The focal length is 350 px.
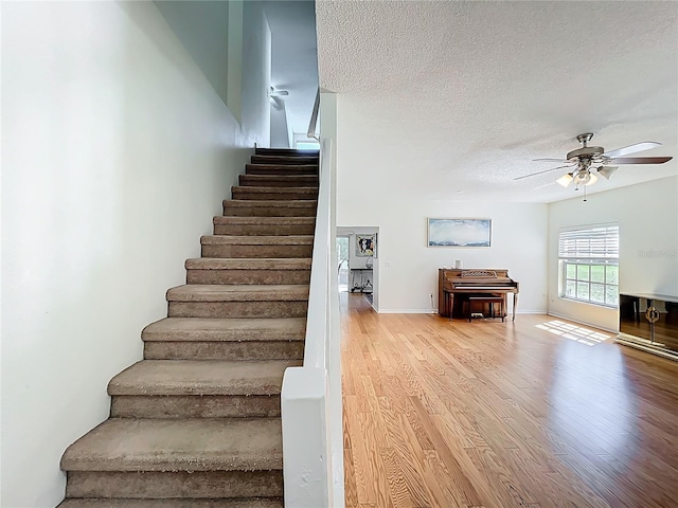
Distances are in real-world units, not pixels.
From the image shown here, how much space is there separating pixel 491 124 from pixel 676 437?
2593 mm

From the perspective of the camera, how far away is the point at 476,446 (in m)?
2.28

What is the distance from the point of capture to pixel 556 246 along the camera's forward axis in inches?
268

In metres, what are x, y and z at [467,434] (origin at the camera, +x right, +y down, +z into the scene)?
(0.89, 1.26, 2.41)

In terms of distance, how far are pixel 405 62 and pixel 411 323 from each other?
15.5ft

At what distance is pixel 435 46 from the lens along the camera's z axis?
1.79 metres

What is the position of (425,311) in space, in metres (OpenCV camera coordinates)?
(1.73, 1.16, 6.95)

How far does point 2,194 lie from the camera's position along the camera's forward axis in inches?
40.7

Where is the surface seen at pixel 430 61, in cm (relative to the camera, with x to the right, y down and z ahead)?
(51, -107, 194)

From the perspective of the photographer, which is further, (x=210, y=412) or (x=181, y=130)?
(x=181, y=130)

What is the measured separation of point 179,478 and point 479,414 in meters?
2.24

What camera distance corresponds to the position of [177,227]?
2258 mm

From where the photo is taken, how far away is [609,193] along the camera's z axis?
5.50 m

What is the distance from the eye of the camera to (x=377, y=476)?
197 centimetres

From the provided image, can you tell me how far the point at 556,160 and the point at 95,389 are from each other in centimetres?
366

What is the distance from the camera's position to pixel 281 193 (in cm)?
340

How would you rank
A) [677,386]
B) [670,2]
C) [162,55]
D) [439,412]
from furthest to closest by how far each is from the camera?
[677,386]
[439,412]
[162,55]
[670,2]

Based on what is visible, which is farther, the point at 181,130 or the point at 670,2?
the point at 181,130

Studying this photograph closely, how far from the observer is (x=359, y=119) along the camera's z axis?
2826mm

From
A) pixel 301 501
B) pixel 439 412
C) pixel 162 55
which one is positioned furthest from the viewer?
pixel 439 412

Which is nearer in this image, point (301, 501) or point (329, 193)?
point (301, 501)

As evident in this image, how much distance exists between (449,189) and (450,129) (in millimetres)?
2900

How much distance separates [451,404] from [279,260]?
1855mm
